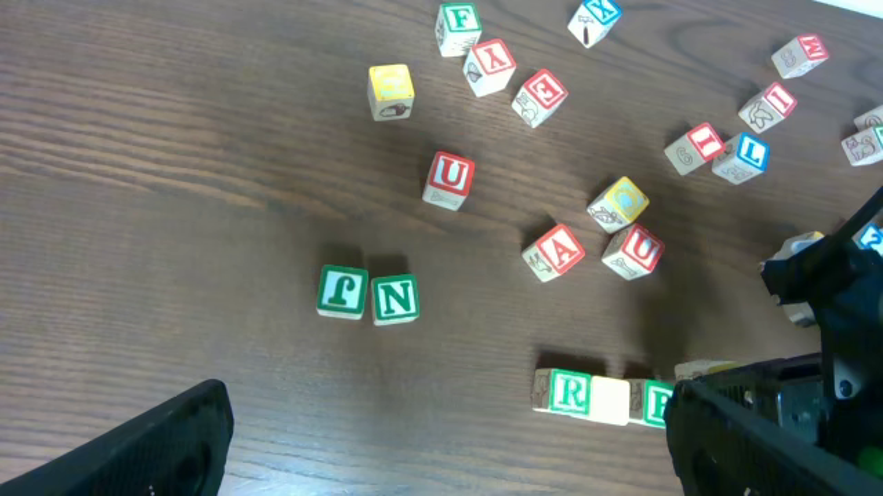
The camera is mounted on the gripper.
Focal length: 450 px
Lining the jaws up with the skewed yellow cube at (x=391, y=87) requires a translation of 0.041 m left and 0.032 m up.
Straight-line range from the fingertips to the red-lettered cube at (x=556, y=252): 0.253 m.
The approach depth from the fingertips to the skewed yellow cube at (x=391, y=87) is about 0.290 m.
